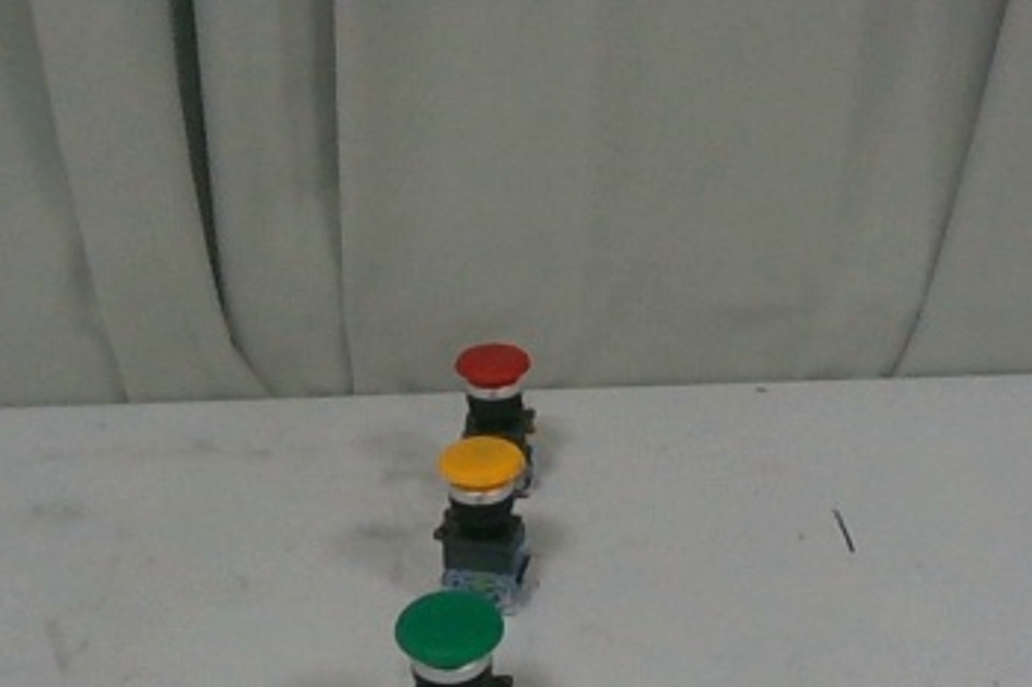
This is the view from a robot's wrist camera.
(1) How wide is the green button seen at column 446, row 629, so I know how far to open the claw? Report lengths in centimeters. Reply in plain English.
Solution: Edge to edge, the green button seen at column 446, row 629 spans 3.6 centimeters.
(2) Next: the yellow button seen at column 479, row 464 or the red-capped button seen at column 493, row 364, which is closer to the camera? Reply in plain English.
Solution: Looking at the yellow button seen at column 479, row 464 and the red-capped button seen at column 493, row 364, what sits nearer the lens is the yellow button.
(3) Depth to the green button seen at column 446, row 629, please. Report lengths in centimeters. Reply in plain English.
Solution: Seen from the camera, the green button seen at column 446, row 629 lies at a depth of 40.2 centimeters.
